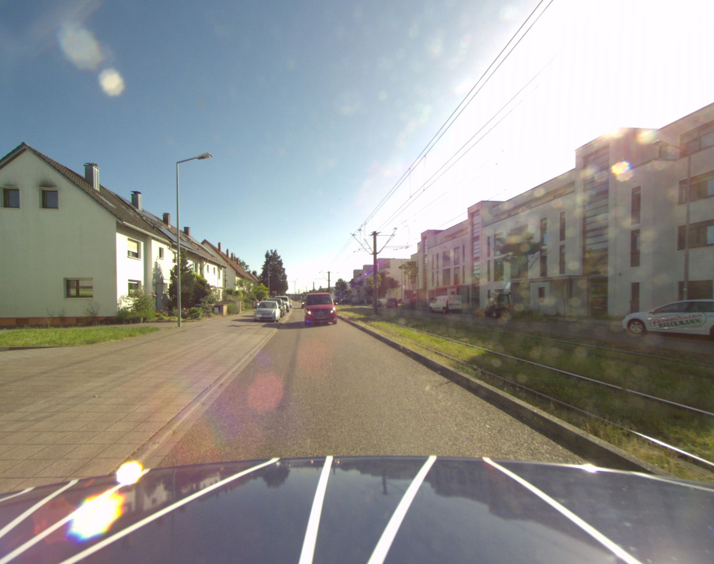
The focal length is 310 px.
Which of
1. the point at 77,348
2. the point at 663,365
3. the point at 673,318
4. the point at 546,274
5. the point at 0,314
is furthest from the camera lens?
the point at 546,274

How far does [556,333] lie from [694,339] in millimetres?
4289

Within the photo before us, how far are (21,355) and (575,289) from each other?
28.7 metres

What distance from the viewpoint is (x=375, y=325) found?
1687cm

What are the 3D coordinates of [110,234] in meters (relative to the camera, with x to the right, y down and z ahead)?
(-15.23, -2.90, 17.70)

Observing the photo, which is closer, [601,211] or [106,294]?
[106,294]

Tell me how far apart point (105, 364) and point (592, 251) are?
31305 mm

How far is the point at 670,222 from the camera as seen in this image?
69.9 ft

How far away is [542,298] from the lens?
24874mm

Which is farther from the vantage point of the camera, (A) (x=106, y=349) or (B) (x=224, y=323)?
(B) (x=224, y=323)

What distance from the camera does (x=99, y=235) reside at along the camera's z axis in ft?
57.7

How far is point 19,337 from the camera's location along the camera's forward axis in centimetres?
1016

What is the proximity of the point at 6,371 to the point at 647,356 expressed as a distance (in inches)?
605

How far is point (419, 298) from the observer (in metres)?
50.2

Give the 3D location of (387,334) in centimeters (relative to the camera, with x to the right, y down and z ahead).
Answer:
(113, 211, 1220)

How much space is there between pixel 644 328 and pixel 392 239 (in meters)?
17.5

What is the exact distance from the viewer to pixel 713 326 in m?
11.6

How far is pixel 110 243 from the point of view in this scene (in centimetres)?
1768

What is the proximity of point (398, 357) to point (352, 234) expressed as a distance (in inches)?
778

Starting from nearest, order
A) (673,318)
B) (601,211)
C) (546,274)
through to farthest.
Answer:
(673,318) → (601,211) → (546,274)

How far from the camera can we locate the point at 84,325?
1727 centimetres

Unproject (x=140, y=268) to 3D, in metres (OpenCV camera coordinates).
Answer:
(-15.44, -0.96, 20.45)

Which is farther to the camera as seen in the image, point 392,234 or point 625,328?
point 392,234
